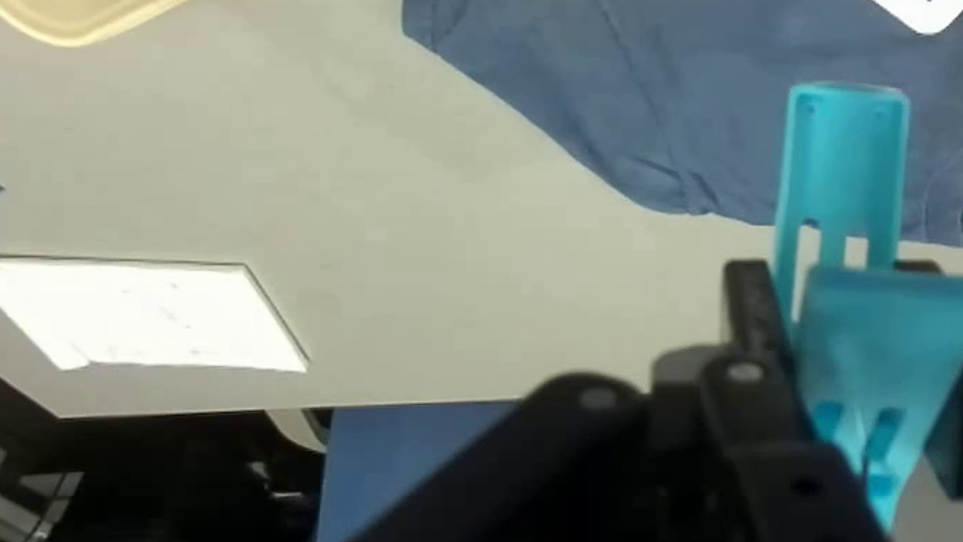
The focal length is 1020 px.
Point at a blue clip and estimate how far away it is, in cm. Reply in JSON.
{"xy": [891, 324], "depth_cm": 13.9}
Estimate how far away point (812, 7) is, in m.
0.46
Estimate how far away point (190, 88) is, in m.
0.56
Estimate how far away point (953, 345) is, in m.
0.14
